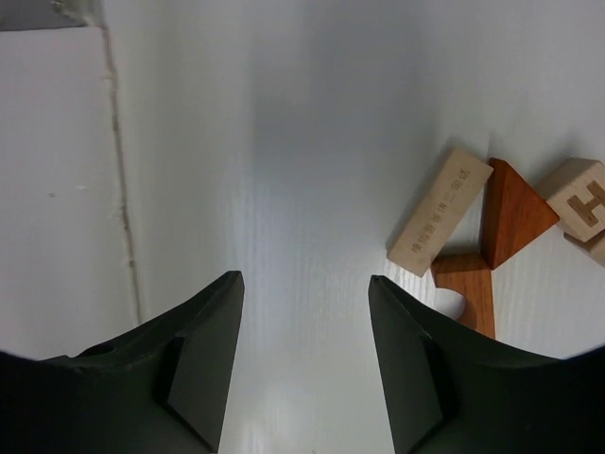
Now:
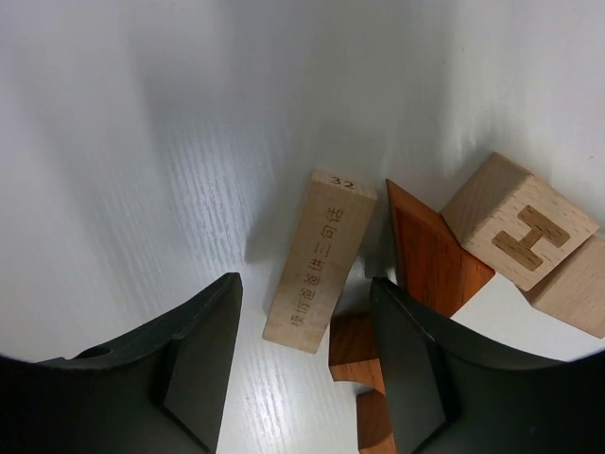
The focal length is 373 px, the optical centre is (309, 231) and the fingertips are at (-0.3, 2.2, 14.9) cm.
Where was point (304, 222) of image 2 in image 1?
[442, 176]
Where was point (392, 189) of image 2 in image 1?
[502, 167]
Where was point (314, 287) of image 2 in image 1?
[436, 223]
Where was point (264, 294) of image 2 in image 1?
[394, 226]
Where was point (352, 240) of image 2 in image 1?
[470, 193]
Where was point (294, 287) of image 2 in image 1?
[421, 221]
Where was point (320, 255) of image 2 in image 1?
[446, 201]
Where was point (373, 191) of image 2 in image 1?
[489, 166]
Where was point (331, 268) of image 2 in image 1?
[451, 211]
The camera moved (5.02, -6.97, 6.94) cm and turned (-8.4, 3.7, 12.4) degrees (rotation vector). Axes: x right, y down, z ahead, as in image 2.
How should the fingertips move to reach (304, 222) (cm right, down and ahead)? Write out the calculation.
In image 1: (442, 176)
Lens distortion: small
Without the rotation = (442, 176) rotated by (8.4, -3.7, -12.4) degrees = (399, 95)
Parallax in y = 95 − 222 = -127 px
Pixels from centre = 95 − 231 = -136 px
Depth = (focal length × move down − pixels from centre × move ahead) ÷ parallax = (373 × (-6.97) − (-136) × 6.94) ÷ (-127) = (-2599.81 − (-943.84)) ÷ (-127) = -1655.97 ÷ (-127) = 13.0 cm
Right of the camera = (x − centre x) × depth ÷ focal length = (304 − 309) × 13.0 ÷ 373 = -0.2 cm
Down from the camera = (y − centre y) × depth ÷ focal length = (222 − 231) × 13.0 ÷ 373 = -0.3 cm
From the fingertips = (right, down, depth) − fingertips = (-0.2, -0.3, 13.0) − (-0.3, 2.2, 14.9) = (0.1, -2.5, -1.9) cm
If I closed now, would that point be between the fingertips? no
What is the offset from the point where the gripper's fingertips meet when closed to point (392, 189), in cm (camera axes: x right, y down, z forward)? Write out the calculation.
In image 1: (502, 167)
Lens distortion: small
Without the rotation = (502, 167) rotated by (8.4, -3.7, -12.4) degrees = (456, 73)
Parallax in y = 73 − 189 = -116 px
Pixels from centre = 73 − 231 = -158 px
Depth = (focal length × move down − pixels from centre × move ahead) ÷ parallax = (373 × (-6.97) − (-158) × 6.94) ÷ (-116) = (-2599.81 − (-1096.52)) ÷ (-116) = -1503.29 ÷ (-116) = 13.0 cm
Right of the camera = (x − centre x) × depth ÷ focal length = (392 − 309) × 13.0 ÷ 373 = 2.9 cm
Down from the camera = (y − centre y) × depth ÷ focal length = (189 − 231) × 13.0 ÷ 373 = -1.5 cm
From the fingertips = (right, down, depth) − fingertips = (2.9, -1.5, 13.0) − (-0.3, 2.2, 14.9) = (3.2, -3.7, -1.9) cm
If I closed now, would that point be between the fingertips? no
